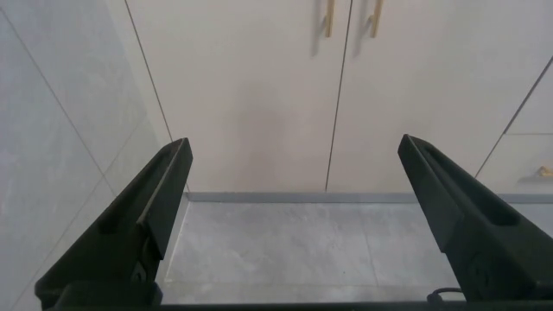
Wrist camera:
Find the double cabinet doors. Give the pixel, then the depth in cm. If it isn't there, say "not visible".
(346, 78), 56.5 cm
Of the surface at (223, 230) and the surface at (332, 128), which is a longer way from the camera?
Between the surface at (223, 230) and the surface at (332, 128), the one lying at greater depth is the surface at (223, 230).
